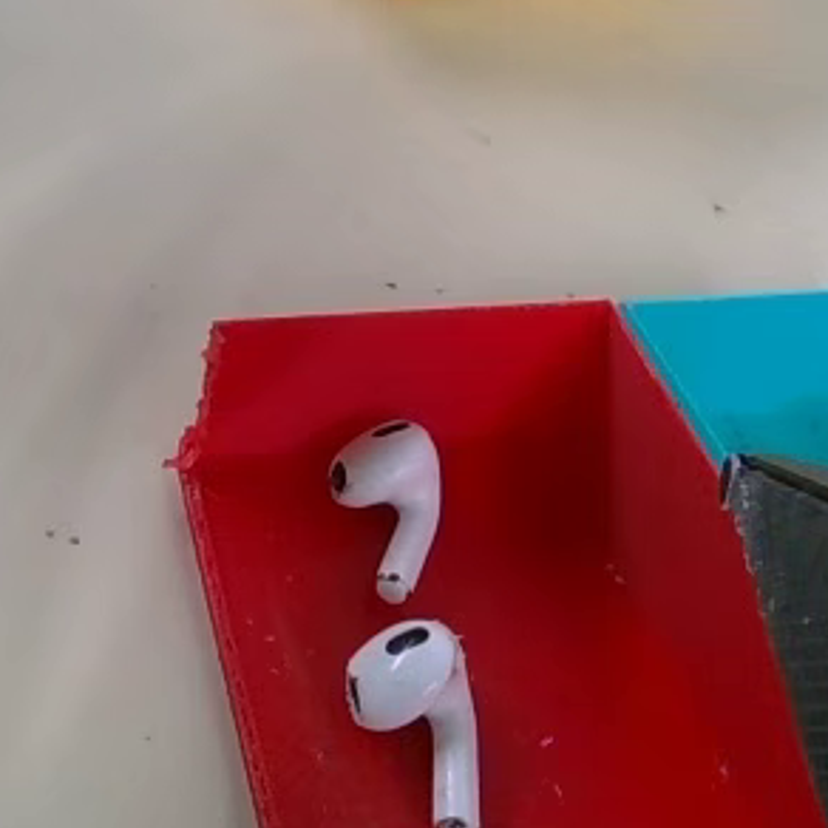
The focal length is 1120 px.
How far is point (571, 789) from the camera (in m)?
0.178
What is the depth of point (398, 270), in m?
0.265
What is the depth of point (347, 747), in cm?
17.8
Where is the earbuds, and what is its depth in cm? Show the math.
Position in the image: (415, 480)
Opposite edges: (365, 431), (427, 559)
Span in the image = sqrt((427 - 365)^2 + (559 - 431)^2) = 142 px
True span: about 2.5 cm
Depth = focal length * true span / span in the image = 1120 * 2.5 / 142 = 19.7 cm
